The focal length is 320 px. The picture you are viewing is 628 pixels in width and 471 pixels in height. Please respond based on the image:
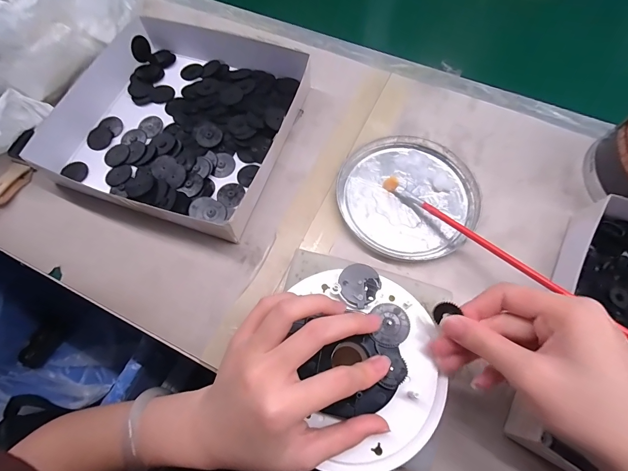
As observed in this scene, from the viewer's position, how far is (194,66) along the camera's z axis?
372 millimetres

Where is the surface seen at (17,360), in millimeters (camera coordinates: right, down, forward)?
(-623, 262, 648)

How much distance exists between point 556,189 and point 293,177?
25.1 cm

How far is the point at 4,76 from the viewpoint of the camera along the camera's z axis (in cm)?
31.6

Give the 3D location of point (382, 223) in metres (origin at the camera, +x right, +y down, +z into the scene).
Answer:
(0.063, -0.011, 0.298)

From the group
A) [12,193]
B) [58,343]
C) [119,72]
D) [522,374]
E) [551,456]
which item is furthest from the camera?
[58,343]

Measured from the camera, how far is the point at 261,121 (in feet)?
1.07

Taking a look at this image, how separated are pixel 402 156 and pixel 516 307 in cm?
18.8

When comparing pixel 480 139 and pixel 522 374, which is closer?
pixel 522 374

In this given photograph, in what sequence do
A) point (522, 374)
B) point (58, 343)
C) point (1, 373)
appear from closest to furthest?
1. point (522, 374)
2. point (1, 373)
3. point (58, 343)

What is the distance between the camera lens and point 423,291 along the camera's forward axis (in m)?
0.24

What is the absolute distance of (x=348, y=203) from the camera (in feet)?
1.00

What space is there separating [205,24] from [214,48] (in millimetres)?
77

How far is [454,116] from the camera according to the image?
1.130 feet

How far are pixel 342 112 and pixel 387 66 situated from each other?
88mm

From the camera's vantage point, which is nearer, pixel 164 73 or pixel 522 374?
pixel 522 374

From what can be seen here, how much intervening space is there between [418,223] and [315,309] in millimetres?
160

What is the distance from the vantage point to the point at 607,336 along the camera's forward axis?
0.15 metres

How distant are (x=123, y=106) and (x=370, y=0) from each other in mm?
664

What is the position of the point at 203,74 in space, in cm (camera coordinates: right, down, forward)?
(-12.7, -18.3, 36.6)

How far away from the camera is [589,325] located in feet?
0.51

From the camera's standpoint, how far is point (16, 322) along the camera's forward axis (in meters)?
0.61

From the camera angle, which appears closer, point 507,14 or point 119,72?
point 119,72
